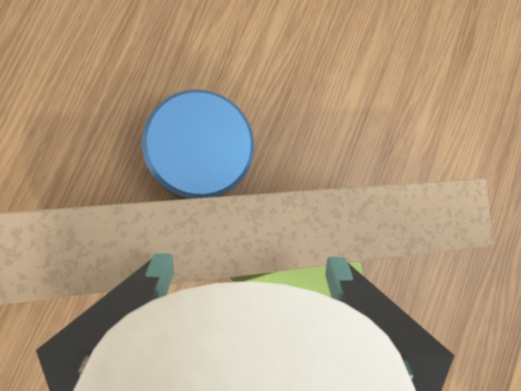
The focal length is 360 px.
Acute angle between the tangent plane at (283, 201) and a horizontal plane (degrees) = 0
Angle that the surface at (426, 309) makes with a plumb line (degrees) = 90
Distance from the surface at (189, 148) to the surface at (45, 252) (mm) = 138
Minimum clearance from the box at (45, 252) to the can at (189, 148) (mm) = 5
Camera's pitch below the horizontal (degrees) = 78
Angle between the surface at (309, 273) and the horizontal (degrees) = 0
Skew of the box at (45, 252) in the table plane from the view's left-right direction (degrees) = 5
